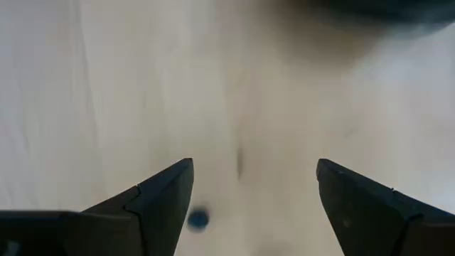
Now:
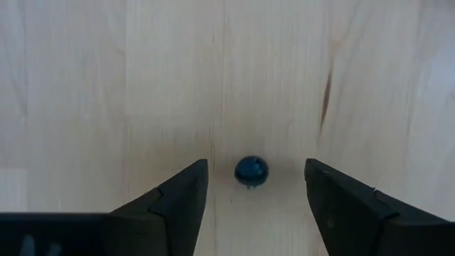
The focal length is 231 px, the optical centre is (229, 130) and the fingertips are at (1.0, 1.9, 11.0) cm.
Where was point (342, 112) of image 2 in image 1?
[253, 167]
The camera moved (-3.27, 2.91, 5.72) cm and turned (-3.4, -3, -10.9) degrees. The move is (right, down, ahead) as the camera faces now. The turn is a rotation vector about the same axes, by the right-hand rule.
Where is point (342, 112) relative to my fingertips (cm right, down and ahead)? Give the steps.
Same point in image 1: (253, 167)
Lens distortion: small
Corrected for the turn = (253, 167) rotated by (3.4, 3, 10.9) degrees = (259, 158)
Disparity in x = 259 - 342 = -83 px
Pixels from centre = 259 - 229 = 30 px
Depth = (focal length · move right - pixels from centre · move ahead) / disparity = (231 · (-3.27) - 30 · 5.72) / (-83) = (-755.37 - 171.6) / (-83) = -926.97 / (-83) = 11.2 cm
Right of the camera = (x - centre x) · depth / focal length = (342 - 229) · 11.2 / 231 = 5.5 cm
Down from the camera = (y - centre y) · depth / focal length = (112 - 130) · 11.2 / 231 = -0.9 cm
From the fingertips = (right, down, depth) - fingertips = (5.5, -0.9, 11.2) - (1.0, 1.9, 11.0) = (4.5, -2.8, 0.2) cm
Would closing now pinch that exact spot? no
